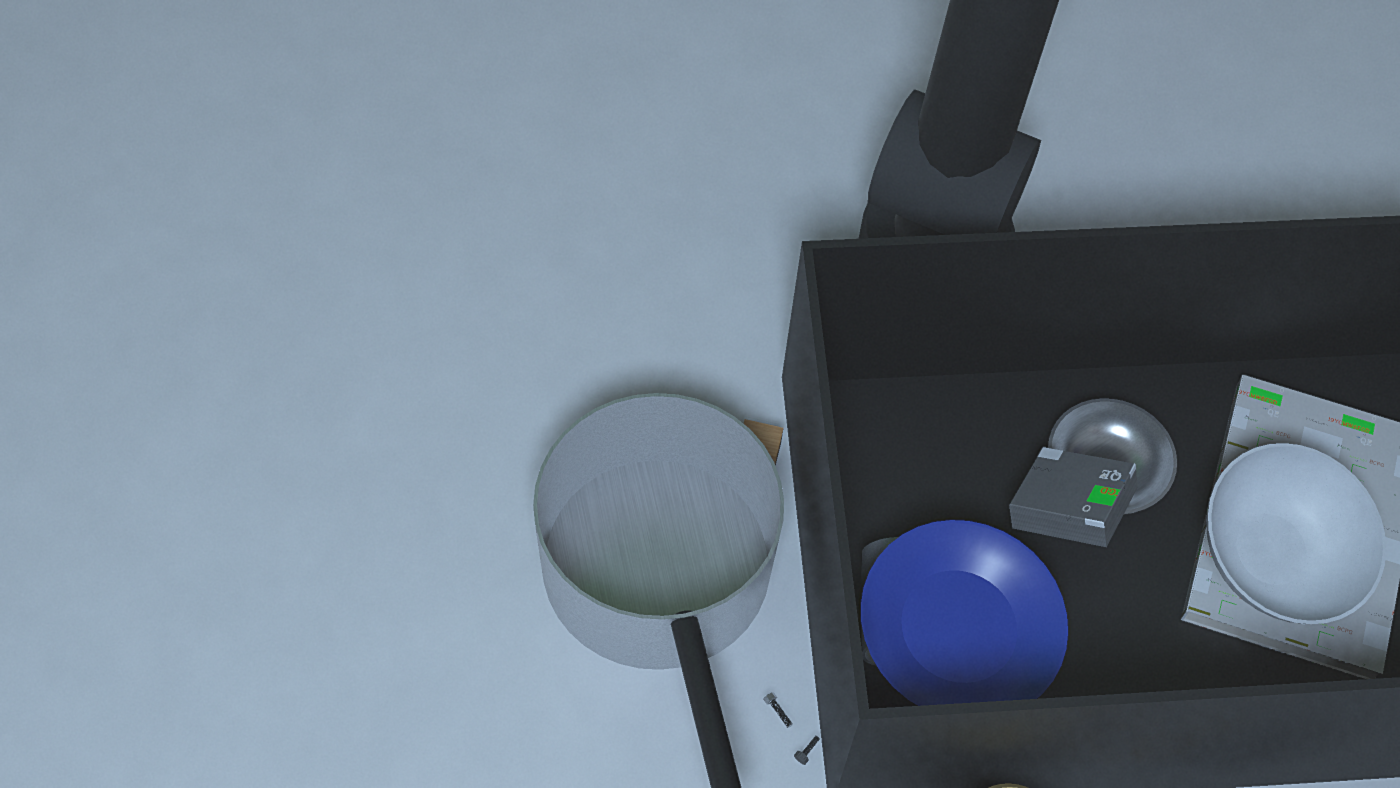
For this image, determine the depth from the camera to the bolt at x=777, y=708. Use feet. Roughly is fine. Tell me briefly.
Looks like 5 feet.
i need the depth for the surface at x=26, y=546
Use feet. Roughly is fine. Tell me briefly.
5 feet from the camera.
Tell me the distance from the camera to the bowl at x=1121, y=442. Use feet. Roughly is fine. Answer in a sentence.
It's roughly 6 feet from the lens.
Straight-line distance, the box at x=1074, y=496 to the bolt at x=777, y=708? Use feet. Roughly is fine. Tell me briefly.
Straight line: 1 foot.
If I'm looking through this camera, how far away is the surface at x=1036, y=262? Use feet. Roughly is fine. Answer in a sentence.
It's about 5 feet away.
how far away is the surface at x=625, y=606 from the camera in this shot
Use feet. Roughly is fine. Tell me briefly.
5 feet from the camera.
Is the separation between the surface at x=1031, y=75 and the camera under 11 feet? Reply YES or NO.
YES
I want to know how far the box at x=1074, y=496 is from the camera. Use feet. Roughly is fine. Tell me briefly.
Depth: 5 feet.
